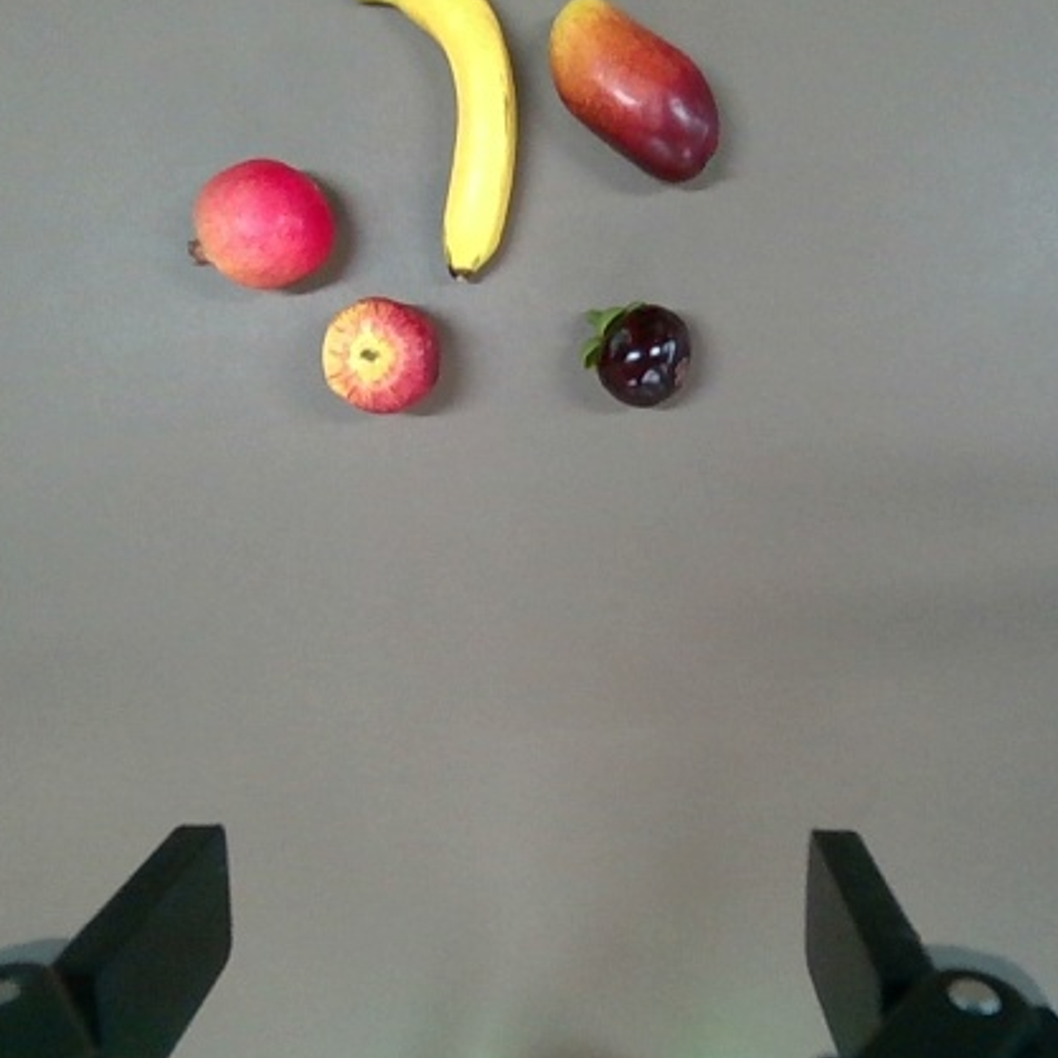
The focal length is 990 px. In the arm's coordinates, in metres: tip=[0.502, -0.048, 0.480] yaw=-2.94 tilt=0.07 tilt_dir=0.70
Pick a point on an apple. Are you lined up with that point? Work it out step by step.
Apple: pixel (379, 359)
Where the gripper would land: (612, 510)
Gap right in the picture ~ -0.132 m
Gap up in the picture ~ 0.100 m
Picture right, in the arm's axes = (cos(yaw), sin(yaw)) = (cos(-2.94), sin(-2.94)) = (-0.980, -0.200)
Picture up, in the arm's axes = (-sin(yaw), cos(yaw)) = (0.200, -0.980)
Move = gap right * picture right + gap up * picture up = -0.132 * (-0.980, -0.200) + 0.100 * (0.200, -0.980) = (0.149, -0.072) m
New position = tip + move = (0.502, -0.048) + (0.149, -0.072) = (0.651, -0.120) m
Length of the move = sqrt(0.149**2 + (-0.072)**2) = 0.165 m
Lined up (within 0.02 m)? 0.165 >= 0.02, so no
